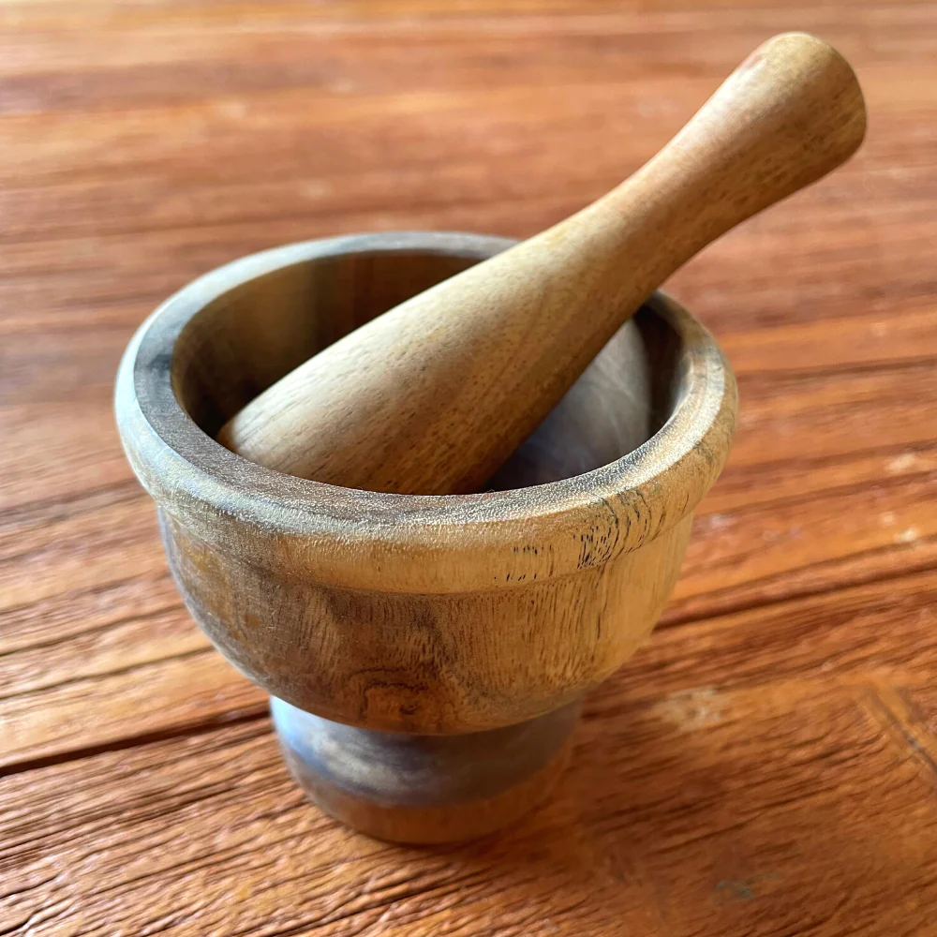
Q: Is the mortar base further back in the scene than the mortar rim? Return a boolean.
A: true
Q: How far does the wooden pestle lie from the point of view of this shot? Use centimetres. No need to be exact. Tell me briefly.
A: The depth is 28 cm.
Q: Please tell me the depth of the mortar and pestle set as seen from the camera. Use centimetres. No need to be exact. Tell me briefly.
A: Roughly 28 cm.
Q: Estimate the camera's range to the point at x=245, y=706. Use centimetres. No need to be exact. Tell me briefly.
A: The depth is 31 cm.
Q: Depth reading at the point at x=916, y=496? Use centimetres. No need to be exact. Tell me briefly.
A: 36 cm.
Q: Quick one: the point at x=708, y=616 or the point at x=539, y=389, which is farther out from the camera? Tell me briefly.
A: Farther: the point at x=708, y=616
